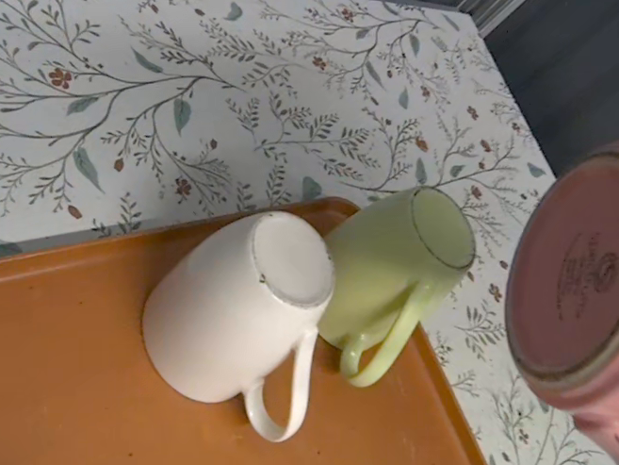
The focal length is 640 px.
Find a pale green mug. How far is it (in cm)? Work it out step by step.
Location: (397, 263)
Edges: (325, 341), (446, 194)
Size in pixels = √((446 − 325)² + (341 − 194)²) = 190 px
Real size ≈ 12.1 cm
Distance from the camera = focal length × real size ÷ size in pixels = 640 × 12.1 ÷ 190 = 40.8 cm
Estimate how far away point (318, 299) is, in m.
0.321
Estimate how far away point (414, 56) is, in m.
0.675
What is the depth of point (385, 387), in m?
0.460
